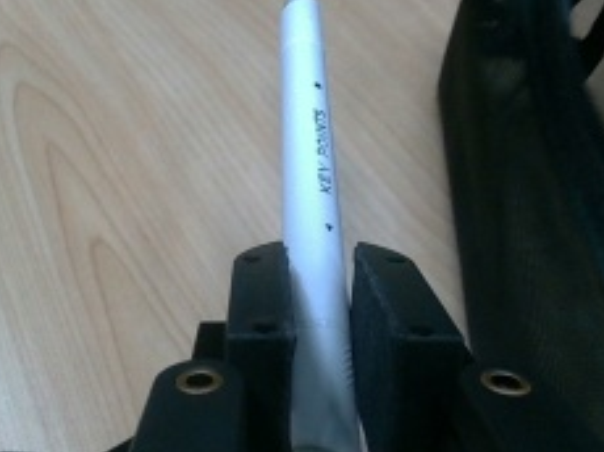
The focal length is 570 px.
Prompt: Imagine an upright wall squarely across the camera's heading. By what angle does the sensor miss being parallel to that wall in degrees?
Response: 51 degrees

